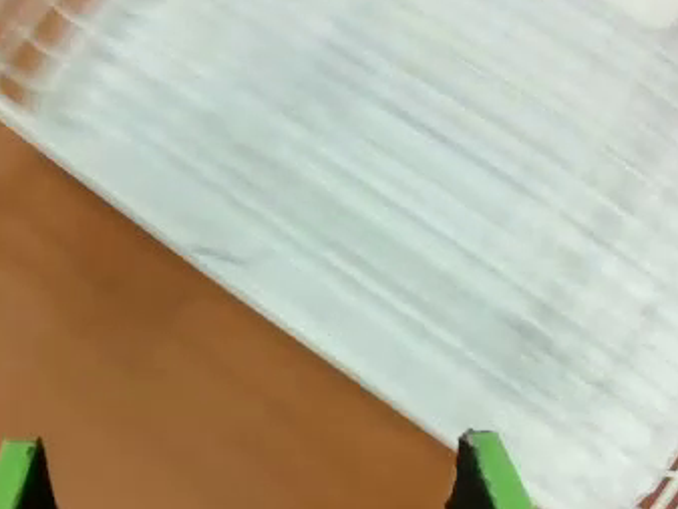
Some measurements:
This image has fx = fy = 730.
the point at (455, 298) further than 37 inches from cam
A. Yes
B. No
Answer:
B
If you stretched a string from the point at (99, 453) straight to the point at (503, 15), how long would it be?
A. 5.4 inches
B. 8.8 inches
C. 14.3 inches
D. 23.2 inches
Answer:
C
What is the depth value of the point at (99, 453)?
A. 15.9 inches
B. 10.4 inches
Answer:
A
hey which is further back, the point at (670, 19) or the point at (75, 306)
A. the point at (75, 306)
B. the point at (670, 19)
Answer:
A
